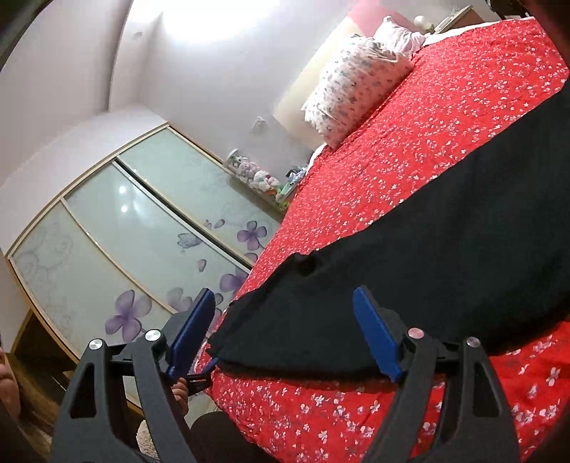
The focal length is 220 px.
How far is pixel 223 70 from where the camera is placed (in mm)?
1709

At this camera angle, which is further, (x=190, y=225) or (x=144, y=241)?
(x=190, y=225)

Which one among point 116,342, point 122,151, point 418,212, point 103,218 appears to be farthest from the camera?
point 122,151

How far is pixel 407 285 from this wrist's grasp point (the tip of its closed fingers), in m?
0.116

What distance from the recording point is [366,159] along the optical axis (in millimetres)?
600

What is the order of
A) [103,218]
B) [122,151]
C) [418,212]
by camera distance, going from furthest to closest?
[122,151] → [103,218] → [418,212]

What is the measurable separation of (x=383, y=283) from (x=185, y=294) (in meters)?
1.692

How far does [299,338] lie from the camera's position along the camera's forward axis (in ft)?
0.838

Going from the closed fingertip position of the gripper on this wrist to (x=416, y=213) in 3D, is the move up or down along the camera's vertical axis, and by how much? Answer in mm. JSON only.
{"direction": "up", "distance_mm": 56}

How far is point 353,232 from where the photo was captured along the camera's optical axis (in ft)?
1.263

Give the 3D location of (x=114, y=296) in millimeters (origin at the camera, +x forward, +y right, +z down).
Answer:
(1208, -1254, 486)

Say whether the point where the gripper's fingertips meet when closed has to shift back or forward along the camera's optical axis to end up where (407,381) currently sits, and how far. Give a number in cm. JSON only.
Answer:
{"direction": "back", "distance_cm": 7.9}

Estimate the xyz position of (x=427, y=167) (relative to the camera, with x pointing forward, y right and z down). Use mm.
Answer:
(274, 220, -97)

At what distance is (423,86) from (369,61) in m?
0.455

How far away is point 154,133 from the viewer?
2.134 metres

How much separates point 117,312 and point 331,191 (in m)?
1.612

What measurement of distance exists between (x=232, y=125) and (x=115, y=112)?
172.1cm

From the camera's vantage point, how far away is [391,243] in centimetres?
22.5

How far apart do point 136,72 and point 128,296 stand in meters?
2.710

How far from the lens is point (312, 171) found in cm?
138.5

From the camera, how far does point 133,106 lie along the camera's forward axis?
6.967 feet

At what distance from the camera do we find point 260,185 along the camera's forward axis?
225.8 cm

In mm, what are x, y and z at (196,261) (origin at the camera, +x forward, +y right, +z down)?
(1753, -749, 269)

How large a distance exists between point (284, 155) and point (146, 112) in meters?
2.040

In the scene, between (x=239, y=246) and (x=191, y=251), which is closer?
(x=191, y=251)

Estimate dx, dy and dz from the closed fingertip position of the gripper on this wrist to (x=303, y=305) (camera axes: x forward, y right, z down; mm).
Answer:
(179, 28, 73)

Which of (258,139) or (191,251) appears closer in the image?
(191,251)
